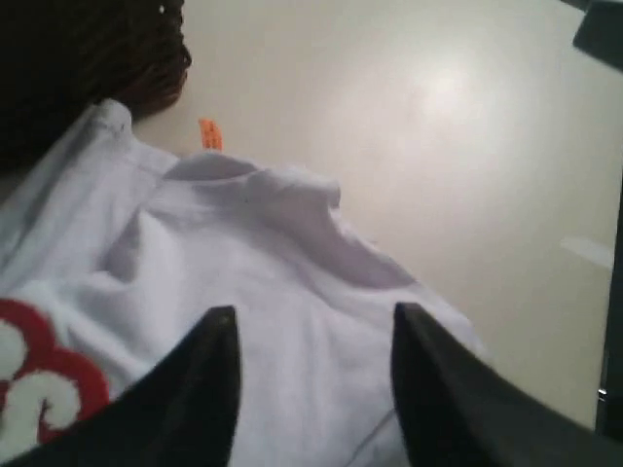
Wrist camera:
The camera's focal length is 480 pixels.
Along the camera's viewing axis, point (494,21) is 53.4 cm out.
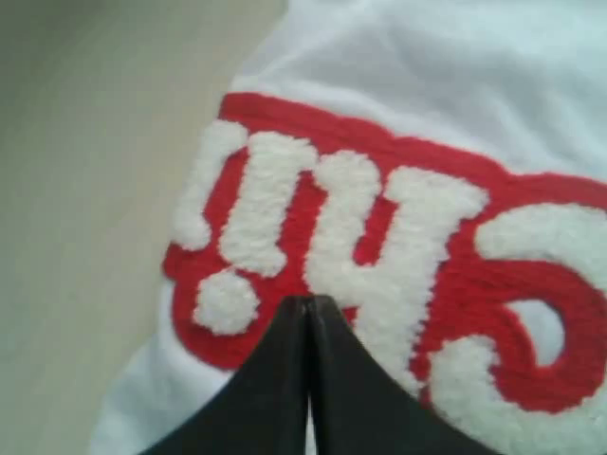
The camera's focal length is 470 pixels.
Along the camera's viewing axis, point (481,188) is 13.5 cm out.
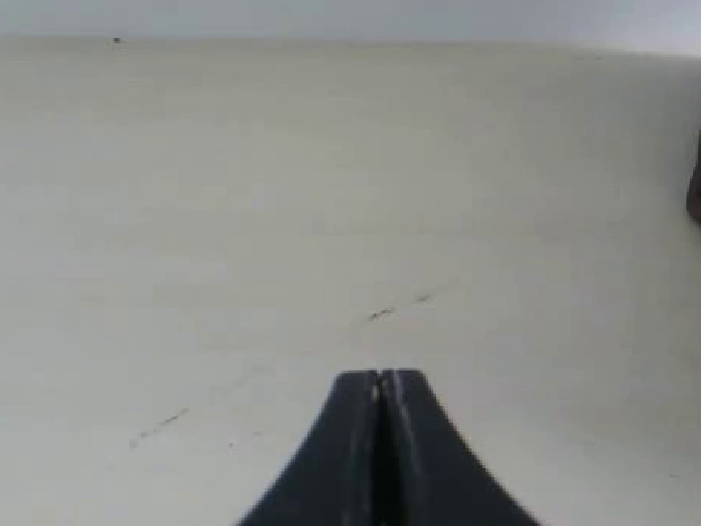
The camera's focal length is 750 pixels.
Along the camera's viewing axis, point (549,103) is 55.7 cm out.
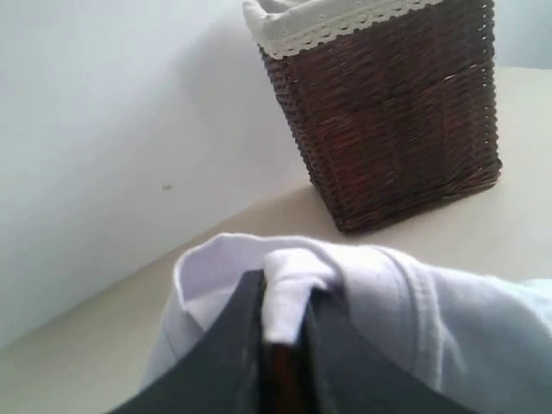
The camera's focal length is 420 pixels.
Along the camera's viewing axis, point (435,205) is 68.3 cm out.
